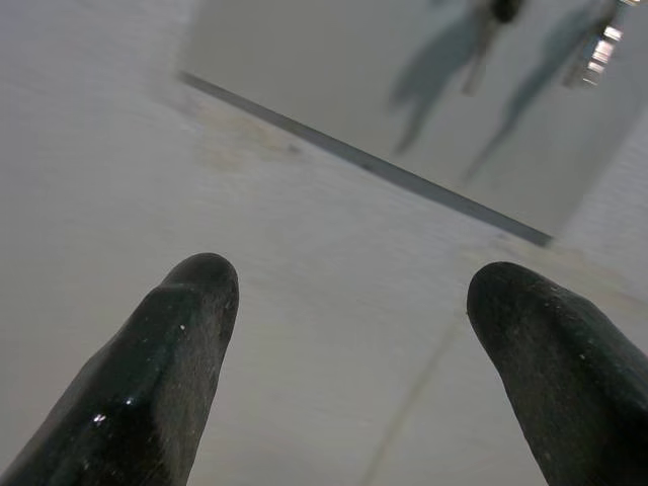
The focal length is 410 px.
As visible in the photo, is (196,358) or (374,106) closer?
(196,358)

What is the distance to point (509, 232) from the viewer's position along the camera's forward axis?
12.67 inches

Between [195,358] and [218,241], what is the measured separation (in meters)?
0.29

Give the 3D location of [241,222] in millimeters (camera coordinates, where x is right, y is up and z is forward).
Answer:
(-72, 15, 340)

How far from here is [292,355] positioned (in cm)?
38.2

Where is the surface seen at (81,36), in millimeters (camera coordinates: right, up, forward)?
(-182, 149, 302)

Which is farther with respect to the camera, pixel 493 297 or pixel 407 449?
pixel 407 449

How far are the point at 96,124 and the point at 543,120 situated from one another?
13.20 inches

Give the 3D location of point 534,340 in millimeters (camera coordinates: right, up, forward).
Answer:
(38, -19, 77)

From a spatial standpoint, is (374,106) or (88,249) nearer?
(374,106)

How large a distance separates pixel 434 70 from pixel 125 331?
10.87 inches

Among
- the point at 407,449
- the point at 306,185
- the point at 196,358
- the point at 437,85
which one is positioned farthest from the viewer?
the point at 407,449

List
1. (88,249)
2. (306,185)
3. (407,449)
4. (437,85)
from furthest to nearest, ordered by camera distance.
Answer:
(407,449) > (88,249) > (306,185) > (437,85)

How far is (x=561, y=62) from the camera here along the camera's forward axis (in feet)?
0.90

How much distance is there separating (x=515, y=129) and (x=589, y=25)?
0.07 m

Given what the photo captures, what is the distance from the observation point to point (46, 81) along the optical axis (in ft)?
1.03

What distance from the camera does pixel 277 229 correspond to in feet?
1.11

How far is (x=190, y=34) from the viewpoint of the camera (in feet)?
0.96

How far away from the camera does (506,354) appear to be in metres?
0.09

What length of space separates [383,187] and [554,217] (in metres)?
0.13

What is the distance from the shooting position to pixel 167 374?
6.0cm

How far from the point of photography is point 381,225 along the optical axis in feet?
1.08
